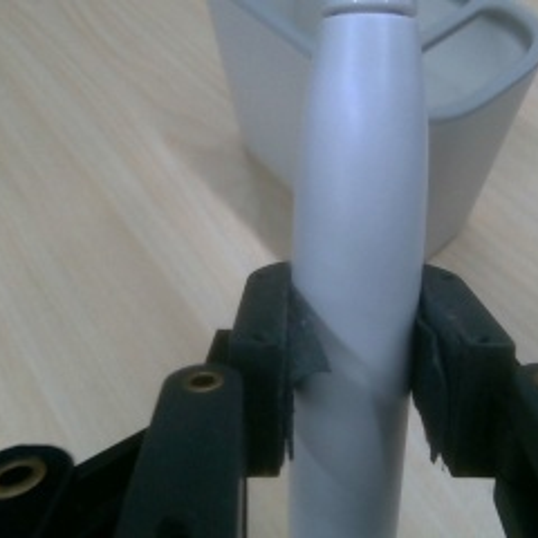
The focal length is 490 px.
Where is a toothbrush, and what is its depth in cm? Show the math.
Location: (357, 225)
Edges: (292, 267), (419, 271)
Span in pixels = √((419 - 292)² + (271 - 267)²) = 127 px
True span ≈ 2.3 cm
Distance from the camera = focal length · true span / span in pixels = 490 · 2.3 / 127 = 8.9 cm
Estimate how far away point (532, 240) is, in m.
0.269
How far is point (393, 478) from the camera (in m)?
0.097
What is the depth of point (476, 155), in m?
0.199
